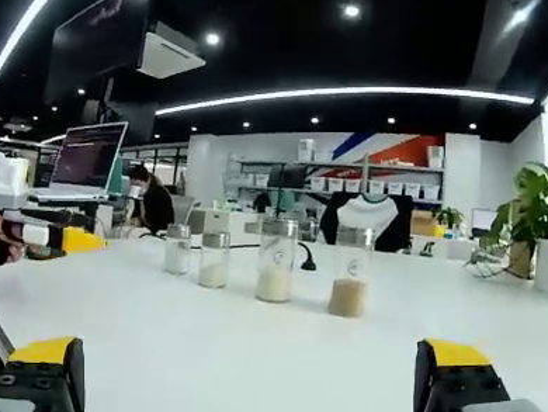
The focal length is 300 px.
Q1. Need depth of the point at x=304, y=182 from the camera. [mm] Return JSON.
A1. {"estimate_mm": 4105}

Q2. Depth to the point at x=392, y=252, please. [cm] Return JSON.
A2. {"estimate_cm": 115.5}

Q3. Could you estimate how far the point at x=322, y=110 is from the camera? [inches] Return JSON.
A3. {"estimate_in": 214.9}

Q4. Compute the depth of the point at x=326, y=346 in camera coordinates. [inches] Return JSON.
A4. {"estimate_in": 11.1}

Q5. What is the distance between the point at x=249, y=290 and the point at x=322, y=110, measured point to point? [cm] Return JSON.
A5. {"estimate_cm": 545.0}

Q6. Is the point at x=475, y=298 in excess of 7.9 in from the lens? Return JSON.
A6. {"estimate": true}

